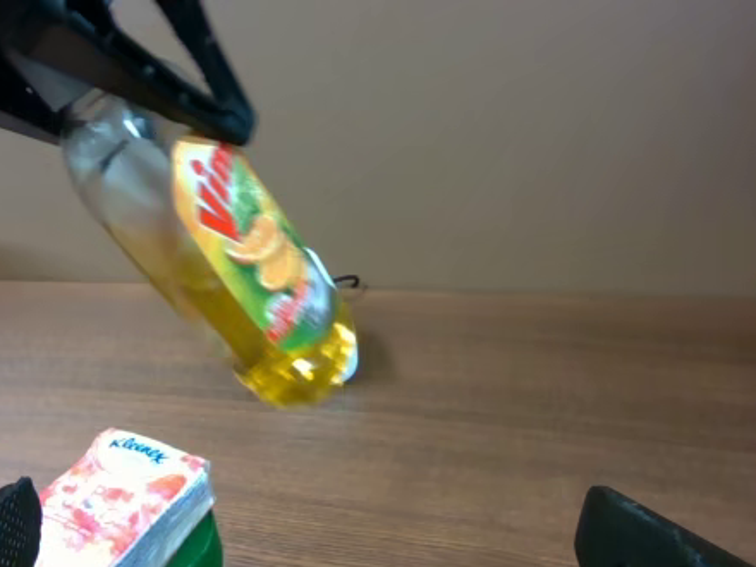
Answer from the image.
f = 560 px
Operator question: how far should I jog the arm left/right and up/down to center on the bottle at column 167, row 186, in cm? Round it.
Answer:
left: 5; up: 3
